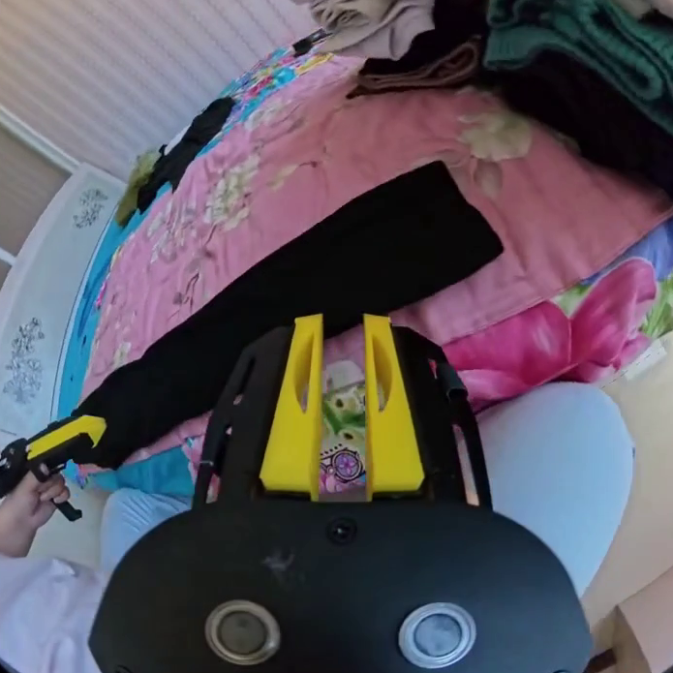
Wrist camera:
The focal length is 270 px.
- What distance separates the point at (488, 90) from the camera, in m? Format: JSON
- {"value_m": 0.228}
- I'm wondering how far the point at (500, 275) is from the point at (196, 397). (in m) Format: JSON
- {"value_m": 0.369}
- Tell me the distance from the camera to the point at (202, 246). (in m) Format: JSON
- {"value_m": 0.456}
- Report the depth value at the point at (191, 275). (in m) Format: JSON
- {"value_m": 0.444}
